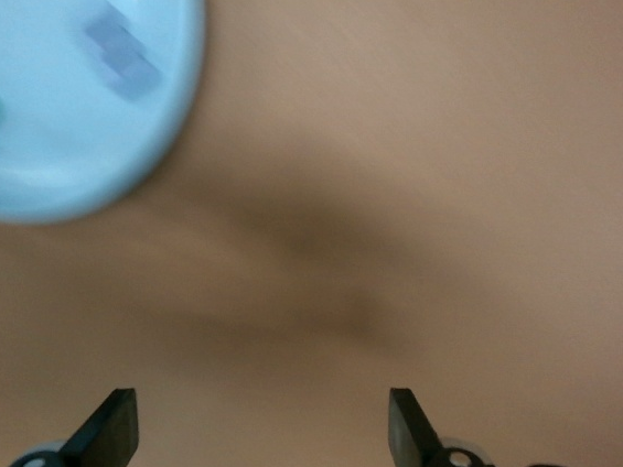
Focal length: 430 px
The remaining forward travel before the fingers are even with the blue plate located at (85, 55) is 2 inches.
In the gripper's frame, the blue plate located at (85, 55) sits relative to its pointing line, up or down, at 6 inches up.
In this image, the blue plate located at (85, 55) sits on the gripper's left.
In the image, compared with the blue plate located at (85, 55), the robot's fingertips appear lower.
